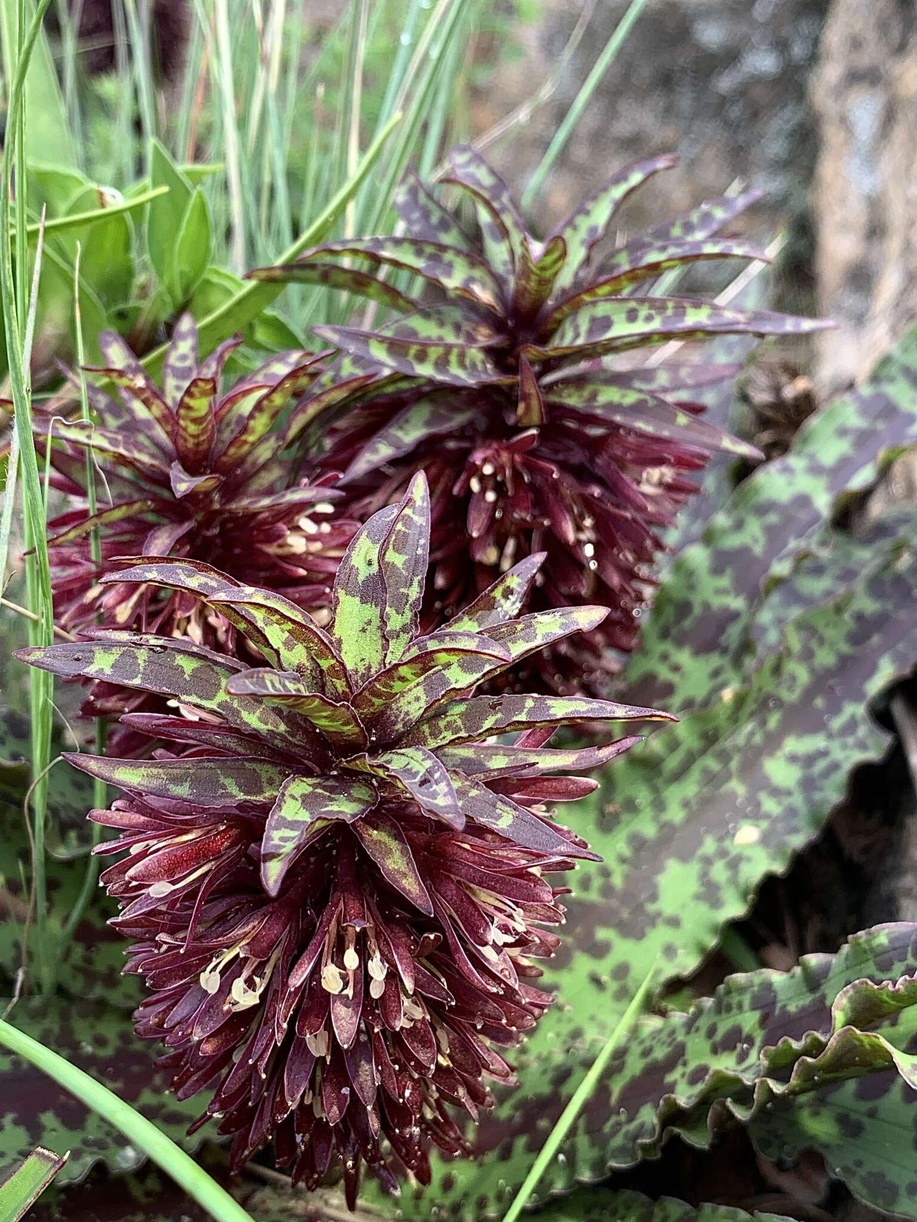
width of the green grass blade at (270,291)	0.4 centimeters.
the green grass blade at (270,291) camera range	25.0 centimeters.
